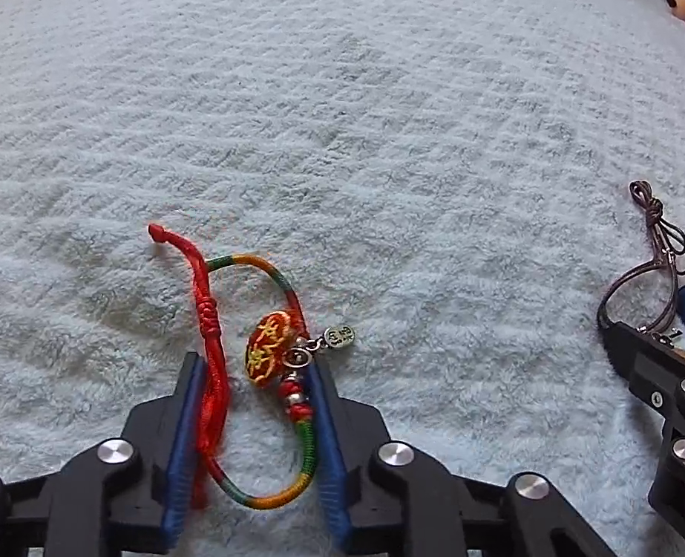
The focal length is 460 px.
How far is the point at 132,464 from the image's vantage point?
0.070 m

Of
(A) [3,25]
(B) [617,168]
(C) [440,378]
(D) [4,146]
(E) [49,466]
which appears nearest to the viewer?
(E) [49,466]

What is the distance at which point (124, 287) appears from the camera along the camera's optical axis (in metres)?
0.129

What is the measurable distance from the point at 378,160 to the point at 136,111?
0.111 meters

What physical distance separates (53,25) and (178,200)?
0.227 m

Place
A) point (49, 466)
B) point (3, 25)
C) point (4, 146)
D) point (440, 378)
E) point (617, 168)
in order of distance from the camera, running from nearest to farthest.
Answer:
point (49, 466), point (440, 378), point (4, 146), point (617, 168), point (3, 25)

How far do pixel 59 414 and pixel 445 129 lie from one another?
0.190 m

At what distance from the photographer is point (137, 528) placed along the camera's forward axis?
0.062m

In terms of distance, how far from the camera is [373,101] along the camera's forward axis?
8.13 inches

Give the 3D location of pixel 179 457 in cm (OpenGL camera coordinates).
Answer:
(-3.0, -3.5, -7.9)

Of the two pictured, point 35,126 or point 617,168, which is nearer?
point 35,126

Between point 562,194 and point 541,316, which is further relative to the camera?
point 562,194

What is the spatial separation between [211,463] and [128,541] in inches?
1.53

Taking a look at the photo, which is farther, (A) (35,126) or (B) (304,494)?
(A) (35,126)

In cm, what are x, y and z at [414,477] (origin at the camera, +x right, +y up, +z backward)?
(1.4, -3.6, -7.7)

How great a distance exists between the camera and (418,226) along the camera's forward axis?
0.163 metres

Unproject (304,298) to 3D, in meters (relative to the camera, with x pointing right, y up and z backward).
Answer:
(-0.011, -0.006, -0.136)

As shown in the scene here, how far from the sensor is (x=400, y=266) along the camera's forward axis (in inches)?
5.92

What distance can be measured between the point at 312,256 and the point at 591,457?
0.365 feet

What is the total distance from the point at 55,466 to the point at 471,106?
232 mm

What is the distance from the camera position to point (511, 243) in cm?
16.3

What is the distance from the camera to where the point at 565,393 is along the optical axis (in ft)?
0.423

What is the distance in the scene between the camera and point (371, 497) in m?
0.076
